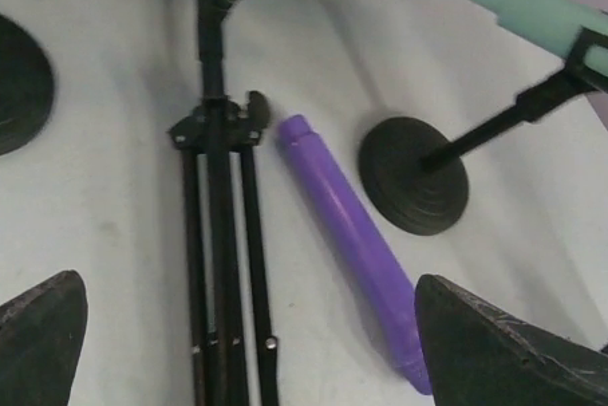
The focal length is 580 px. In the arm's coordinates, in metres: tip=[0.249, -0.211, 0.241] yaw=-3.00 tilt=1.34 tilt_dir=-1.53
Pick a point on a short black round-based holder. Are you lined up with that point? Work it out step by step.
Short black round-based holder: pixel (418, 197)
Going straight down, the gripper lands at: (96, 402)
Error right in the image ~ 0.245 m
Error up in the image ~ 0.177 m
Image right, in the arm's axes = (cos(yaw), sin(yaw)) = (cos(-3.00), sin(-3.00)) = (-0.990, -0.141)
Image up, in the arm's axes = (-sin(yaw), cos(yaw)) = (0.141, -0.990)
Move = error right * image right + error up * image up = 0.245 * (-0.990, -0.141) + 0.177 * (0.141, -0.990) = (-0.218, -0.210) m
Goal = tip + move = (0.249, -0.211) + (-0.218, -0.210) = (0.031, -0.421) m
Distance to move = sqrt((-0.218)**2 + (-0.210)**2) = 0.303 m
Lined up (within 0.02 m)? 0.303 >= 0.02, so no
